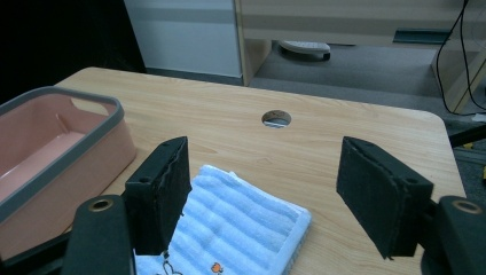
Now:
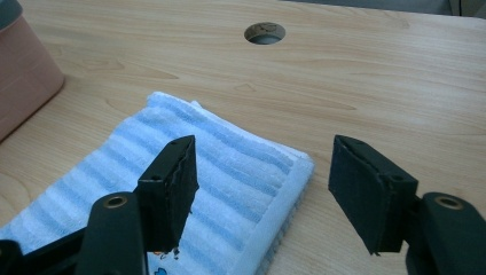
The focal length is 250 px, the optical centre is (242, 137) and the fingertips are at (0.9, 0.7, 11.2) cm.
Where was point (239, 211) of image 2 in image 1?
[265, 246]
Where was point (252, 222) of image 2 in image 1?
[274, 252]
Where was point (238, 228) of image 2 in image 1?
[266, 256]
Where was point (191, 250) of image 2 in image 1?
[237, 270]
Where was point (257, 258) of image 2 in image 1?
[278, 273]
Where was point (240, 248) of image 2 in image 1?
[267, 268]
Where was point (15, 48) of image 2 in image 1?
[118, 136]
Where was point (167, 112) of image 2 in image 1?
[216, 180]
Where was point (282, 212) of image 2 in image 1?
[292, 246]
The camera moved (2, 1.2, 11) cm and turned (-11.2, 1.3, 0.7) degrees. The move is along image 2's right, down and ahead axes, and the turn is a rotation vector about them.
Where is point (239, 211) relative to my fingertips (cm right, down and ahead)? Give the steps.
Match in image 1: (265, 246)
Lens distortion: small
With the camera's turn undone = (265, 246) rotated by (11.2, -1.3, -0.7) degrees = (259, 191)
Shift in x = 259 - 239 = 20 px
Pixels from centre = 259 - 242 = 17 px
Depth = (focal length * move right - pixels from centre * move ahead) / shift = (250 * 2 - 17 * 11) / 20 = (500 - 187) / 20 = 313 / 20 = 15.7 cm
Right of the camera = (x - centre x) * depth / focal length = (239 - 242) * 15.7 / 250 = -0.2 cm
Down from the camera = (y - centre y) * depth / focal length = (211 - 137) * 15.7 / 250 = 4.6 cm
Offset = (right, down, depth) - fingertips = (-0.2, 4.6, 15.7) - (0.9, 0.7, 11.2) = (-1.1, 3.9, 4.5) cm
Between the fingers? no
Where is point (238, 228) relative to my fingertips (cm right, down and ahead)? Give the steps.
Match in image 1: (266, 256)
Lens distortion: small
With the camera's turn undone = (266, 256) rotated by (11.2, -1.3, -0.7) degrees = (260, 200)
Shift in y = 200 - 228 = -28 px
Pixels from centre = 200 - 137 = 63 px
Depth = (focal length * move down - pixels from centre * move ahead) / shift = (250 * 1.2 - 63 * 11) / (-28) = (300 - 693) / (-28) = -393 / (-28) = 14.0 cm
Right of the camera = (x - centre x) * depth / focal length = (238 - 242) * 14.0 / 250 = -0.2 cm
Down from the camera = (y - centre y) * depth / focal length = (228 - 137) * 14.0 / 250 = 5.1 cm
Offset = (right, down, depth) - fingertips = (-0.2, 5.1, 14.0) - (0.9, 0.7, 11.2) = (-1.1, 4.4, 2.8) cm
Between the fingers? no
